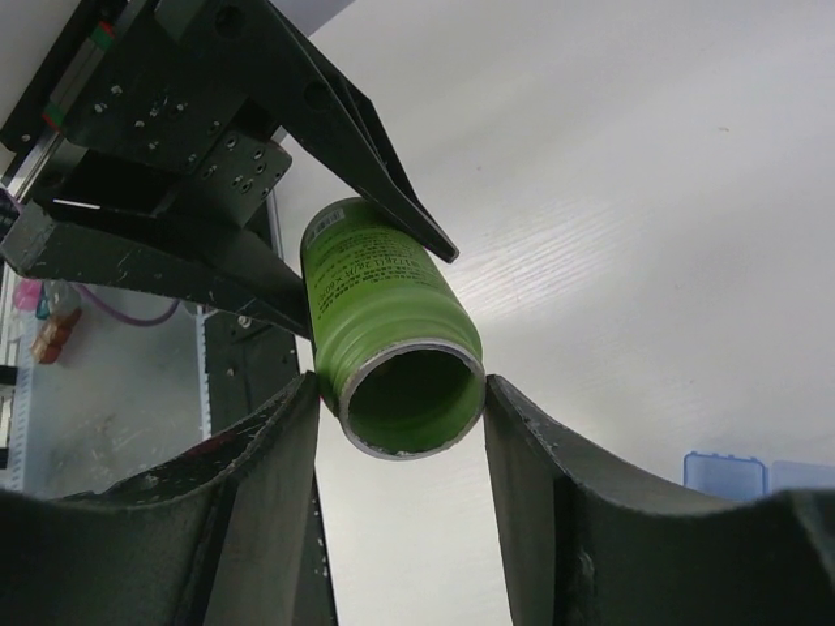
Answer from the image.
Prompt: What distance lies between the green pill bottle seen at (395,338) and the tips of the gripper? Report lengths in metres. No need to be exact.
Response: about 0.03 metres

